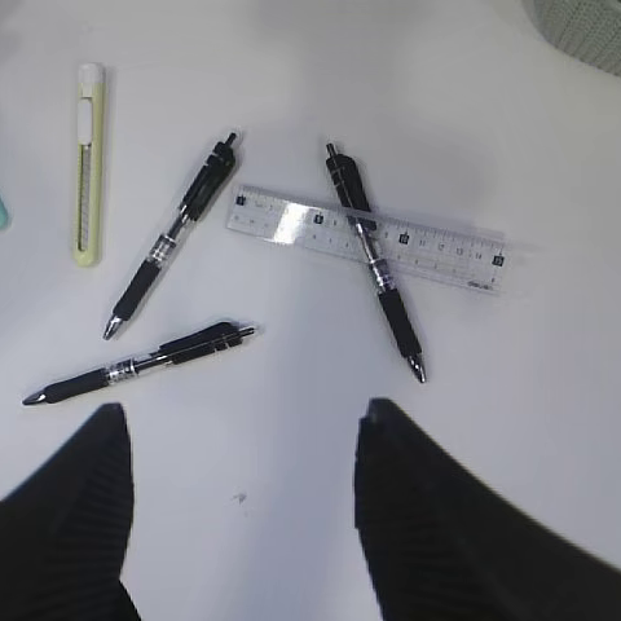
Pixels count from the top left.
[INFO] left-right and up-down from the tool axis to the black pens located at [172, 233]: left 0.04 m, down 0.06 m
